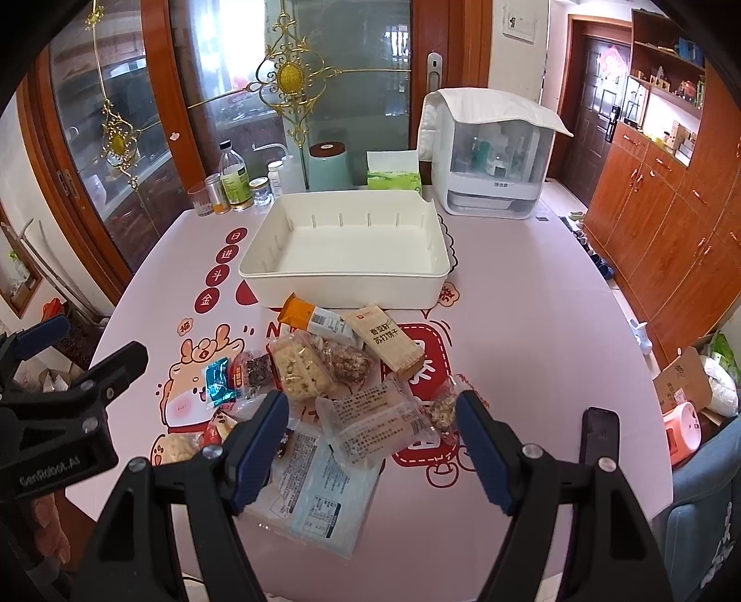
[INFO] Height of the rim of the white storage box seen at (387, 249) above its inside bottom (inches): 3.3 inches
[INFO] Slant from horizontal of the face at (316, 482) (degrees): 21 degrees
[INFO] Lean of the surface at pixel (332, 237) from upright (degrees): 89 degrees
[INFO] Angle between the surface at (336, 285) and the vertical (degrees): 5 degrees
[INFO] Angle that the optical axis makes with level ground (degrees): 49 degrees
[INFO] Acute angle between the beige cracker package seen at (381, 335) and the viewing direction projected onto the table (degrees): 37 degrees
